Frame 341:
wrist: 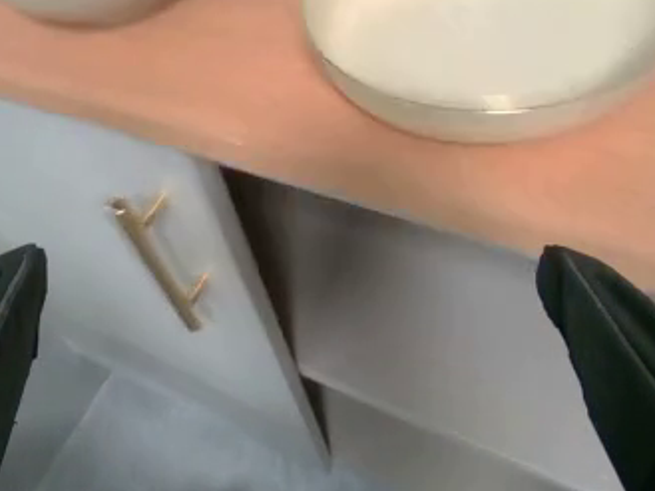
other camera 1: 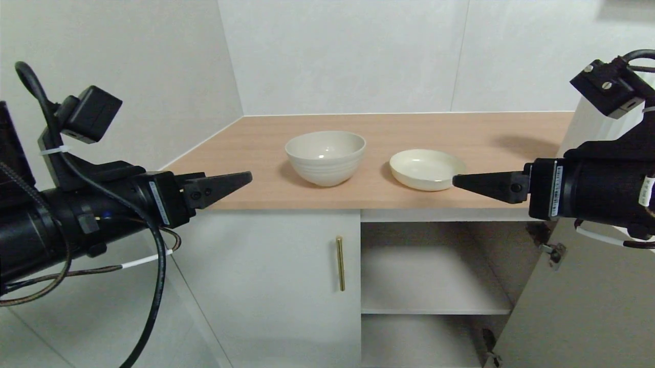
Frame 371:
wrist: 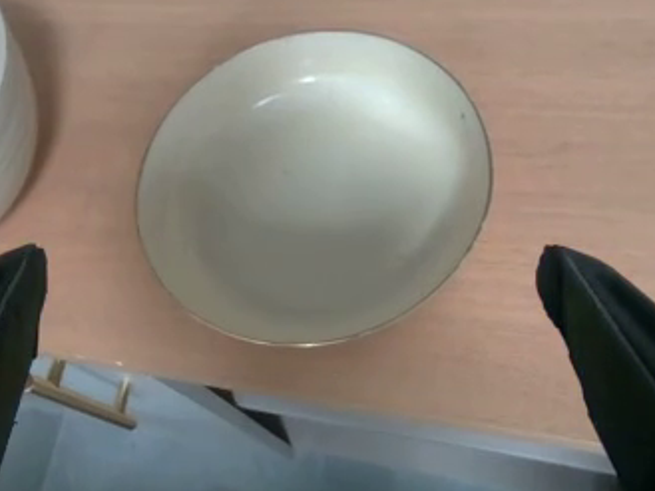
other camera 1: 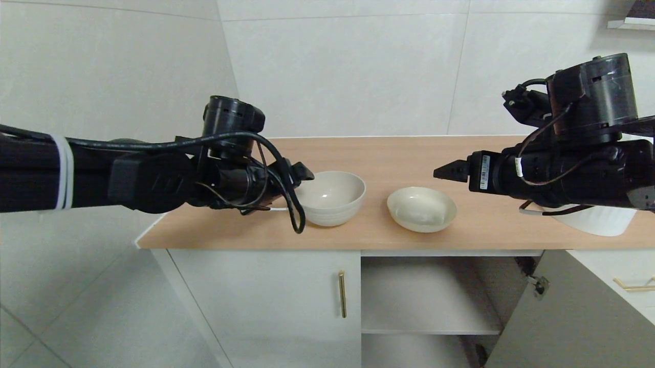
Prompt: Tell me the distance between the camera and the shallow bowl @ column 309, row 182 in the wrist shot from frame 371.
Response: 31.1 centimeters

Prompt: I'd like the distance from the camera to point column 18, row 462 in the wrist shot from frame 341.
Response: 93.6 centimeters

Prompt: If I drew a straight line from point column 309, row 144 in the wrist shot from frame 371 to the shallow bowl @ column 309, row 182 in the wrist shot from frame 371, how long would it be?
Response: 2.2 centimeters

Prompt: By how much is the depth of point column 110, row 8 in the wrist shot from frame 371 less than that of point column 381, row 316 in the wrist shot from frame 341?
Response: 22.9 centimeters

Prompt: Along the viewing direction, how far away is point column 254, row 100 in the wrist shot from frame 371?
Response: 34.0 centimeters

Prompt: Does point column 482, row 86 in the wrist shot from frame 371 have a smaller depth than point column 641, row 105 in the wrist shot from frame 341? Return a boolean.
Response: false

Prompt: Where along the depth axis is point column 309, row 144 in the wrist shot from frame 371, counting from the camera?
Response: 32.2 centimeters

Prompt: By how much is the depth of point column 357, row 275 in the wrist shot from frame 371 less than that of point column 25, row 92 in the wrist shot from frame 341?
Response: 4.7 centimeters

